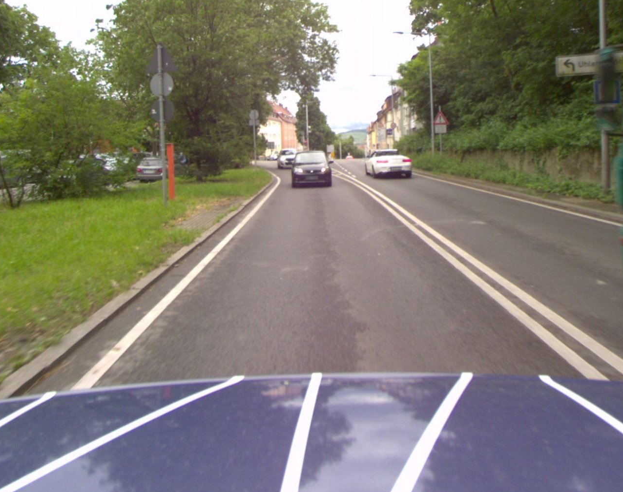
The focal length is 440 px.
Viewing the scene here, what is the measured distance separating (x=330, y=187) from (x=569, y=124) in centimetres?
861

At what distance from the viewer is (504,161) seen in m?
17.4

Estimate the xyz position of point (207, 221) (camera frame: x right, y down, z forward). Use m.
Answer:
(-2.37, -0.60, 10.35)

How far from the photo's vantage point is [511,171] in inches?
602

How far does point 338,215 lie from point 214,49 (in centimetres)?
1114

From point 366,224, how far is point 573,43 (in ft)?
36.3

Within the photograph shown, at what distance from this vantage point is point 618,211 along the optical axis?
9254 mm

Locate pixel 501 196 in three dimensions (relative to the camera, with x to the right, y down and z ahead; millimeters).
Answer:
(5571, -1454, 12864)

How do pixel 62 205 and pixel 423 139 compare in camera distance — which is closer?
pixel 62 205

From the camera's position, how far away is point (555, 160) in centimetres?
1372

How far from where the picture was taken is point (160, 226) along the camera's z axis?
30.2ft

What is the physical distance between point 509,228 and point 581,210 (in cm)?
241

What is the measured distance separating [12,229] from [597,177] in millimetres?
13716

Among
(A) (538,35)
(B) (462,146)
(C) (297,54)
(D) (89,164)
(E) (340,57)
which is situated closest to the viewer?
(D) (89,164)

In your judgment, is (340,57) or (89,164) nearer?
(89,164)

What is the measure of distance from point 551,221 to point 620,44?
7.53 meters

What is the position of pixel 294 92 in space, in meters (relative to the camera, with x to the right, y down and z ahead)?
(-1.44, -13.27, 36.81)

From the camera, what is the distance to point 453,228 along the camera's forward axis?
28.2 ft

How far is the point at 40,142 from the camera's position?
39.6 ft

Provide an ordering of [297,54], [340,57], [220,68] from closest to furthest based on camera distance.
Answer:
1. [220,68]
2. [297,54]
3. [340,57]

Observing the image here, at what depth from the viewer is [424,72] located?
89.9 ft

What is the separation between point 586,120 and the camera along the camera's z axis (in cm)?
1451

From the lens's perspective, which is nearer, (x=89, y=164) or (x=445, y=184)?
(x=89, y=164)
